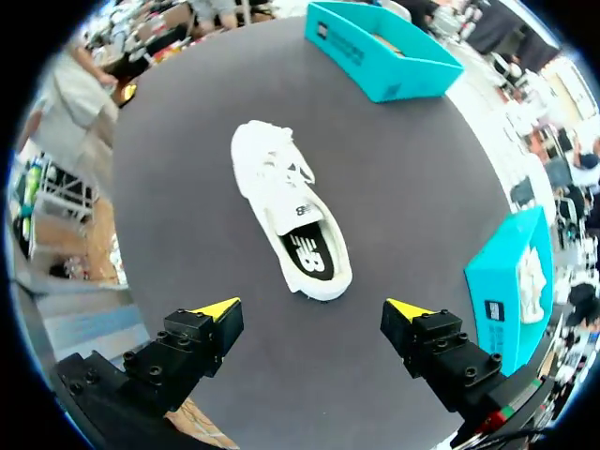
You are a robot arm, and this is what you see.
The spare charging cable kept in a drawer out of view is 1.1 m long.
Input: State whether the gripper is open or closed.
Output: The gripper is open, with a wide gap between its two jaws.
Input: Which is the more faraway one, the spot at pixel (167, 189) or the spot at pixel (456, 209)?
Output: spot at pixel (456, 209)
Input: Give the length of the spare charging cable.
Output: 1.1 m
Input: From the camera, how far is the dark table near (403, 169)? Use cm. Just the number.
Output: 34.3
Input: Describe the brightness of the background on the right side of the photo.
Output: The background on the right is very bright and looks washed out in places.
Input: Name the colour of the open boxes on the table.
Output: The open boxes are turquoise.
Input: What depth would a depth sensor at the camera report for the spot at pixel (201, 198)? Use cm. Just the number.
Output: 29.8
